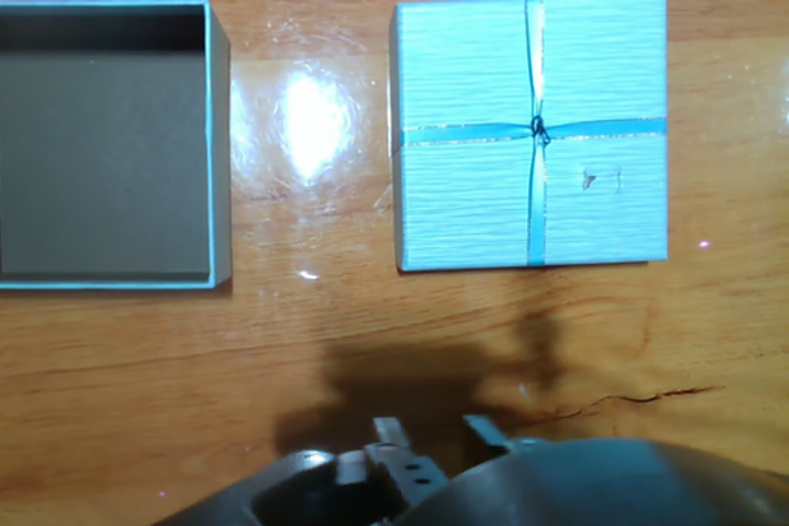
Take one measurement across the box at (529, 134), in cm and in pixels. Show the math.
Physical span: about 15.4 cm
Edges: (391, 136), (665, 133)
Span in pixels = sqrt((665 - 391)^2 + (136 - 133)^2) = 274 px
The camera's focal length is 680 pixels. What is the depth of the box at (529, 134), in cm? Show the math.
Distance = focal length * physical span / span in pixels = 680 * 15.4 / 274 = 38.2 cm
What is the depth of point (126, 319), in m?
0.433
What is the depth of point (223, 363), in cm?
43.4
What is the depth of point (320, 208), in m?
0.428
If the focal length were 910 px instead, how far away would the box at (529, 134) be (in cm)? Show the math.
Distance = focal length * physical span / span in pixels = 910 * 15.4 / 274 = 51.1 cm
